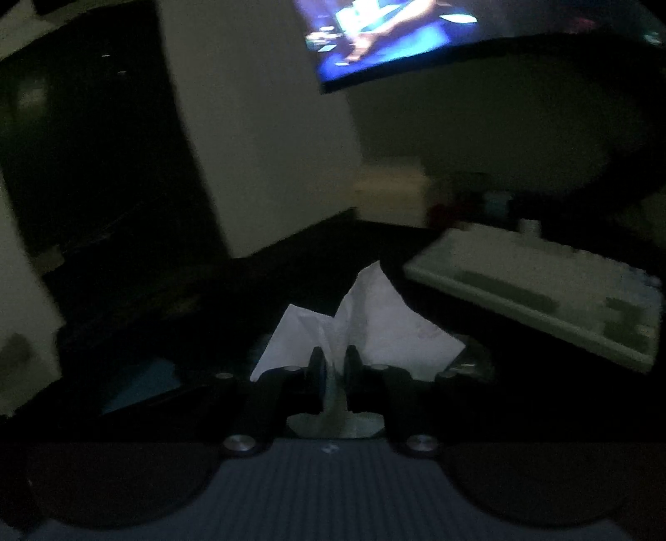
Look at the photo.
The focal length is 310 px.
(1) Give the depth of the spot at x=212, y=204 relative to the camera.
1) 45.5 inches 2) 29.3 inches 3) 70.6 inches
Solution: 1
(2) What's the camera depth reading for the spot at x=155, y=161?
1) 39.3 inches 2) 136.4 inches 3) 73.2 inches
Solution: 1
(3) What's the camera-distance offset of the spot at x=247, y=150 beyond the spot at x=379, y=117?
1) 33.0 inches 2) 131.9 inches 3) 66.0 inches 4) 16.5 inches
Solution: 4
